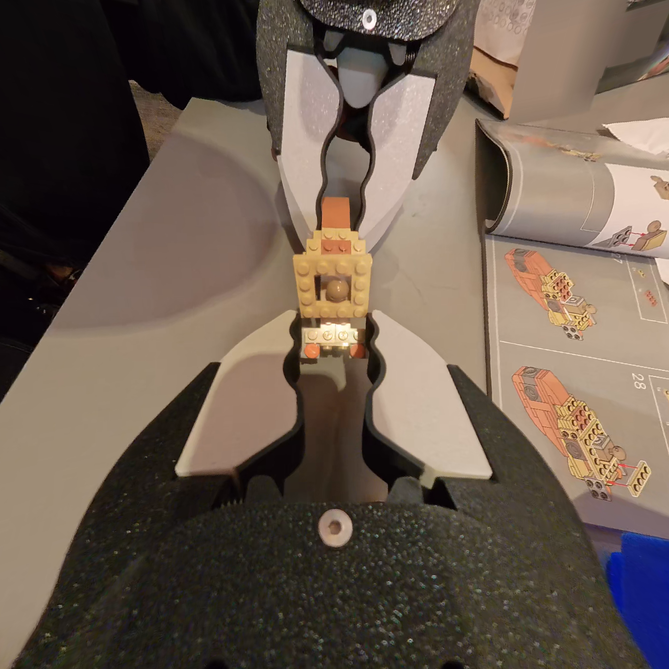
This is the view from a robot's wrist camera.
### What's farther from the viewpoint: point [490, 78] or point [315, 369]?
The more distant is point [490, 78].

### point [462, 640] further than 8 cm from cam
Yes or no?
no

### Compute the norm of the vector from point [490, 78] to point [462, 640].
Best guess: 42.8 cm.

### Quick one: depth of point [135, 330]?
17.9 cm or so.

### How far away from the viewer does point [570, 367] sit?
About 17.5 cm from the camera.

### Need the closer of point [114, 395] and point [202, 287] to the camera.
It's point [114, 395].

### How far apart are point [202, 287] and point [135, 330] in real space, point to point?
Around 4.9 cm.

